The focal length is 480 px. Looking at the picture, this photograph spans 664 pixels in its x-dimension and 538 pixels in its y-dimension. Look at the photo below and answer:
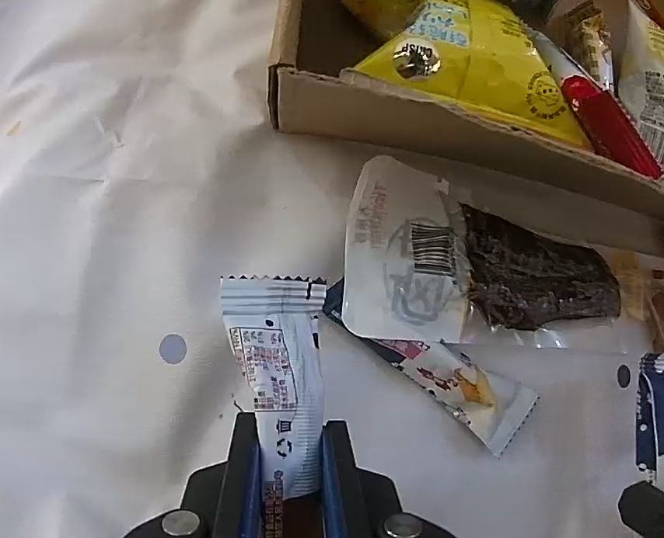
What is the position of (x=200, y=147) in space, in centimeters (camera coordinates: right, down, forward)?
(-5.1, -4.9, 18.1)

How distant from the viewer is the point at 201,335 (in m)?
0.160

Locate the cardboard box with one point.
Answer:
(439,133)

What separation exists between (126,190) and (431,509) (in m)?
0.166

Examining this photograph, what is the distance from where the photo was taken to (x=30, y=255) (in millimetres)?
155

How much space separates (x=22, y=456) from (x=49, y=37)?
0.196 metres

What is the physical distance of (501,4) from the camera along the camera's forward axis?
151 millimetres

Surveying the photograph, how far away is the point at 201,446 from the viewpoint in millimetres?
153

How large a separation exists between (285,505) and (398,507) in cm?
3.1

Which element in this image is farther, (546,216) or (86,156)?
(546,216)

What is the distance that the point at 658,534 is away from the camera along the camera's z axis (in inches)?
4.62

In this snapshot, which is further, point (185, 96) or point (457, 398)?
point (185, 96)

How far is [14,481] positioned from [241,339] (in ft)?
0.372

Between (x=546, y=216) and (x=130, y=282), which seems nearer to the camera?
(x=130, y=282)

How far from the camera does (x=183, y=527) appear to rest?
0.070m

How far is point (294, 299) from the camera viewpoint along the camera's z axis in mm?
121

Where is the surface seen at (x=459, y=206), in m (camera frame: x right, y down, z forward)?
(0.050, -0.025, 0.182)

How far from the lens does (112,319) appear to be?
157 mm
